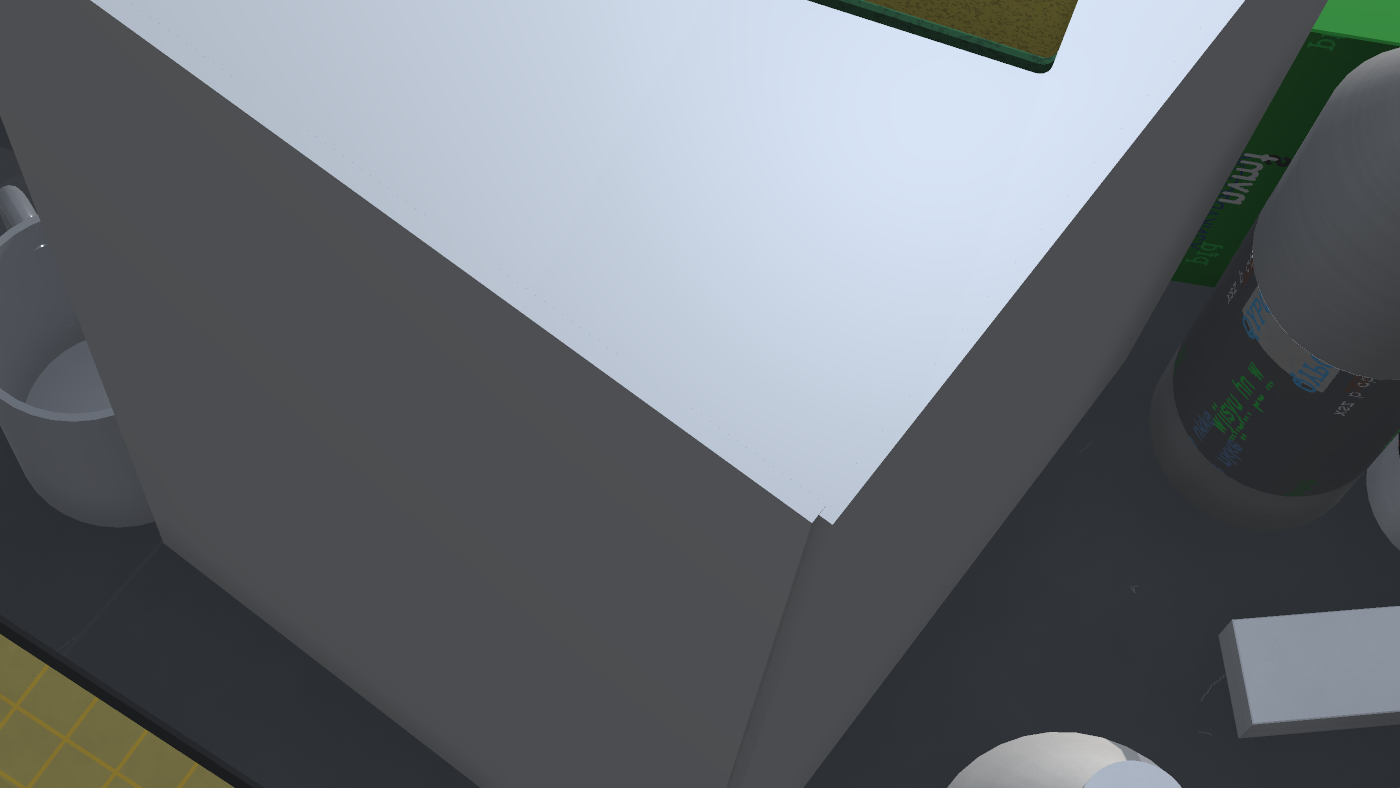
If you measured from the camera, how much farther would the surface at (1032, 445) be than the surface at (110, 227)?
19.4 cm

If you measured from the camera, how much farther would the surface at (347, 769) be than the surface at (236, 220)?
34.1 cm

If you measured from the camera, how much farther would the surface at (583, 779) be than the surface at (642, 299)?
29.3 cm

